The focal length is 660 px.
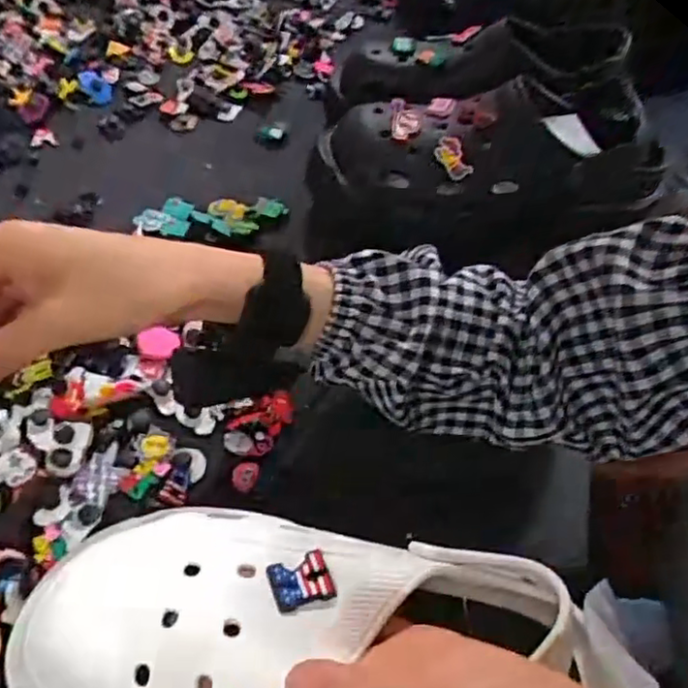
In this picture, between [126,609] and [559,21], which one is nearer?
[126,609]

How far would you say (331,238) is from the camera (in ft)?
1.69

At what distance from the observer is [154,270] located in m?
0.31

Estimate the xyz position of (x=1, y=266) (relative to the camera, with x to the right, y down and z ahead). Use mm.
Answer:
(-150, -34, 289)

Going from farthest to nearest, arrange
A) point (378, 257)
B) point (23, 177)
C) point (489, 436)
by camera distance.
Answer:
point (23, 177)
point (489, 436)
point (378, 257)

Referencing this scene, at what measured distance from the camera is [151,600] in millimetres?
275

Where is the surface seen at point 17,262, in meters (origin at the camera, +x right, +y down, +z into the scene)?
(-0.144, -0.036, 0.292)

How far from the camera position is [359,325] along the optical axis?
35.9 cm

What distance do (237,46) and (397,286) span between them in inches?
17.55

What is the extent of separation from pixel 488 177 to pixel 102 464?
1.090 ft

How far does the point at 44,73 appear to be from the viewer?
2.035 feet

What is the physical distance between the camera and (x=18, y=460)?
0.37 m

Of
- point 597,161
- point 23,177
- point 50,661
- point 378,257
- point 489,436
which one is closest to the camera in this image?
point 50,661

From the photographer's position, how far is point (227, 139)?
1.977 feet

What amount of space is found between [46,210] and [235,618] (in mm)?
403

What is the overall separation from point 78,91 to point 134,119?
2.48 inches

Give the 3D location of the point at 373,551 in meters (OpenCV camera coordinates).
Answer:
(0.013, 0.094, 0.300)

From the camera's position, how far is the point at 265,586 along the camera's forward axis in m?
0.28

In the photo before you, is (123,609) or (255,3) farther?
(255,3)

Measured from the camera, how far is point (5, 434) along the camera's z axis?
0.40 m

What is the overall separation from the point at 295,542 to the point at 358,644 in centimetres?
5.5

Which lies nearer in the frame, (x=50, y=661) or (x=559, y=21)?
(x=50, y=661)

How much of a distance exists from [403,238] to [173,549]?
311 mm
